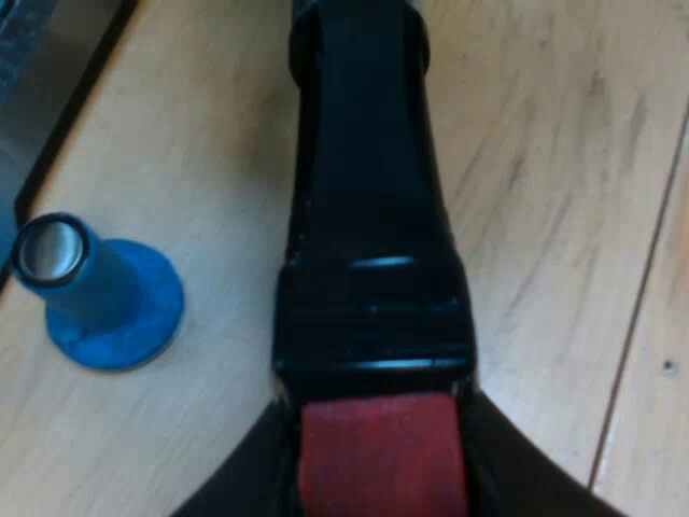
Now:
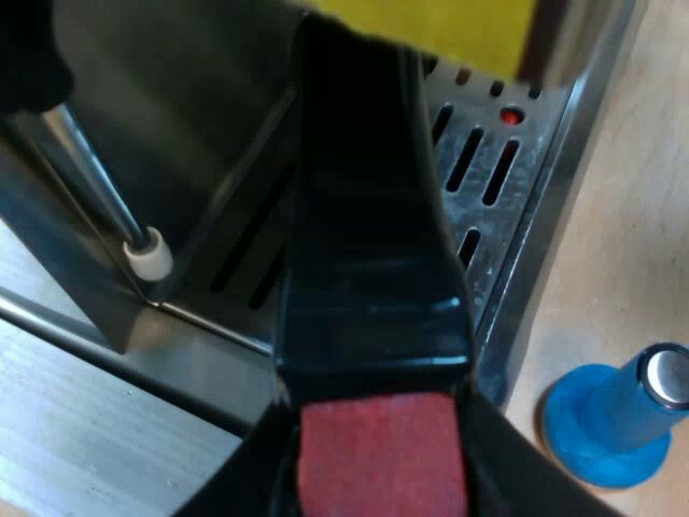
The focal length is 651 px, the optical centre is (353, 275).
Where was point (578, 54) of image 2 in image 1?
moved
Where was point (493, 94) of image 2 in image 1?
out of view
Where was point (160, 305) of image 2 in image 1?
out of view
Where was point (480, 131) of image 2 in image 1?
out of view
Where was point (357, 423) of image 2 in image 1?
moved
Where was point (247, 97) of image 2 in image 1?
out of view
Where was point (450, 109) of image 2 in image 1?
out of view
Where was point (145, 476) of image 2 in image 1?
out of view
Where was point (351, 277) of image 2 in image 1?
moved
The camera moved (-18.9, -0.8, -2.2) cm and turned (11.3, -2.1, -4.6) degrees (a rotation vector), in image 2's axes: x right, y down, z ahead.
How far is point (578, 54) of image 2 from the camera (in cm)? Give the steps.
Match in image 1: it moved, so can't triangulate
Depth by eye ≈ 5.8 cm
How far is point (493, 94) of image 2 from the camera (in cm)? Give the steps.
Match in image 1: out of view, so can't triangulate
Depth by eye ≈ 30.2 cm
